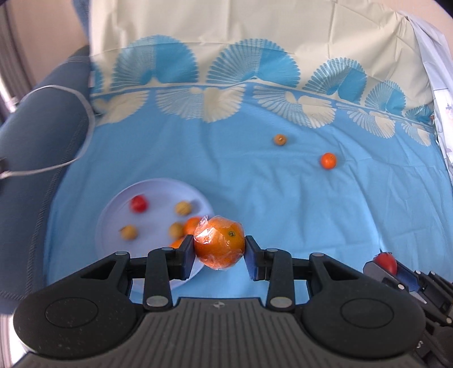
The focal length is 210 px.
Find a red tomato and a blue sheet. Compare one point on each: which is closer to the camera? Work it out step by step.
Red tomato: pixel (139, 203), depth ≈ 33.9 cm
Blue sheet: pixel (387, 197), depth ≈ 39.5 cm
Compare the depths: 33.9 < 39.5
Closer: red tomato
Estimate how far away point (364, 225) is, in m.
0.352
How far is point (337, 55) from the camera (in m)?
0.463
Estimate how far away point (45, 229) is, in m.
0.299
